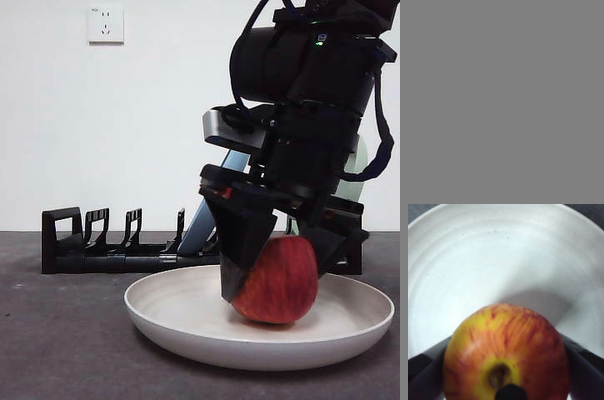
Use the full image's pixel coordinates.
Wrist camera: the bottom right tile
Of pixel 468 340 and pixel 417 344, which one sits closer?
pixel 468 340

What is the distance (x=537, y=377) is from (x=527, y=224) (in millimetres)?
96

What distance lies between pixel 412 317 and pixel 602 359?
14.0cm

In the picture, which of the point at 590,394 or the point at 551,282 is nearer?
the point at 590,394

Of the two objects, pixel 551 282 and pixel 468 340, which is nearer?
pixel 468 340

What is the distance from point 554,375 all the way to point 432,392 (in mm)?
60

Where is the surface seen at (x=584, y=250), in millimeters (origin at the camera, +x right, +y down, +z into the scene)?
(51, -33, 119)

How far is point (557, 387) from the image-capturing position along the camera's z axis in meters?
0.083

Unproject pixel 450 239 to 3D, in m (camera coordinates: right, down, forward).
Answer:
(-0.040, -0.045, 0.134)

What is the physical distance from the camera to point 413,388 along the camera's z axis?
7.6 centimetres

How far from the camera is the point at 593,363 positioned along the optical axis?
0.089 metres

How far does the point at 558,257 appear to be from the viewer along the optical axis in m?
0.130

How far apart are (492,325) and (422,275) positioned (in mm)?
88

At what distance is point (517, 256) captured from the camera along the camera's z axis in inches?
5.34

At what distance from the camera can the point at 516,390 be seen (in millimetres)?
65

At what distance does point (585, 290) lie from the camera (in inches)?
5.26

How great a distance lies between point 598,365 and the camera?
0.087 meters
